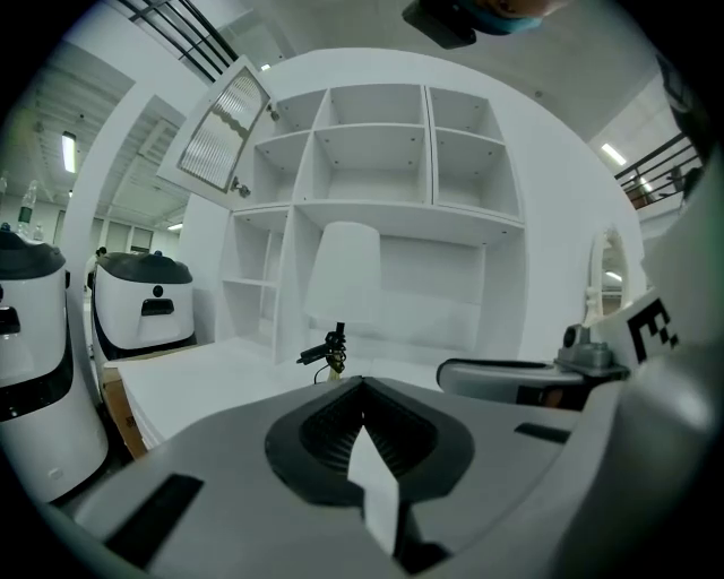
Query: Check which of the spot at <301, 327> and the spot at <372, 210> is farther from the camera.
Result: The spot at <301, 327>
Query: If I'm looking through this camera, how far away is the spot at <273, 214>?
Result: 0.503 m
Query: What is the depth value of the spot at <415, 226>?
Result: 0.531 m
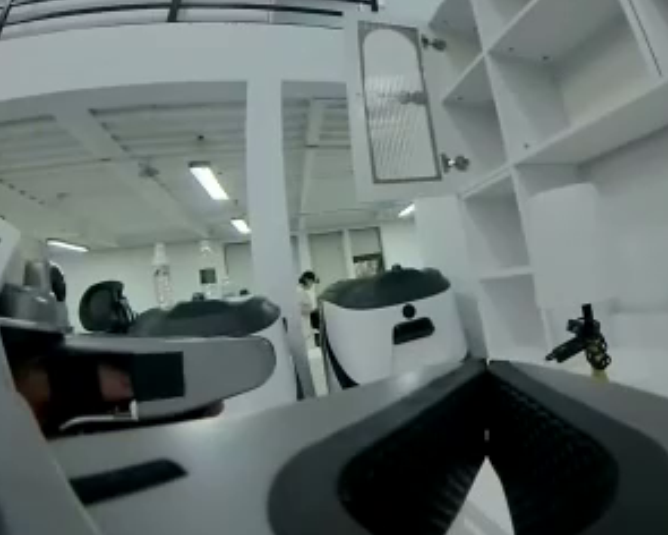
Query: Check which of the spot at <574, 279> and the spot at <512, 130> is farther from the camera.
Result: The spot at <512, 130>
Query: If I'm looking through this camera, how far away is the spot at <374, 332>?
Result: 1.288 m
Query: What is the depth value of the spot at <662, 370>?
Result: 0.554 m
